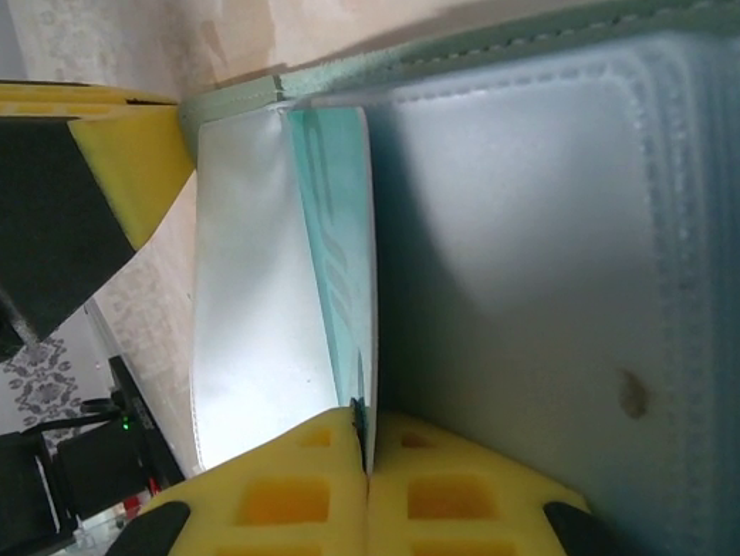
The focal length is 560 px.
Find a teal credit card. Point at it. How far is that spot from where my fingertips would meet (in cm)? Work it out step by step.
Where the fingertips would meet: at (370, 440), depth ≈ 9.3 cm
Teal credit card: at (330, 138), depth ≈ 9.0 cm
Forward = object depth - fingertip depth = 9.0 - 9.3 = -0.3 cm
Right of the fingertips ≈ -0.6 cm
Down from the fingertips ≈ -5.0 cm
Distance = sqrt(forward^2 + right^2 + down^2) = sqrt((-0.3)^2 + (-0.6)^2 + (-5.0)^2) = 5.0 cm
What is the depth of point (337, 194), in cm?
9.1
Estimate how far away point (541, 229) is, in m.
0.061
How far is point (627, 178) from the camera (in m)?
0.052
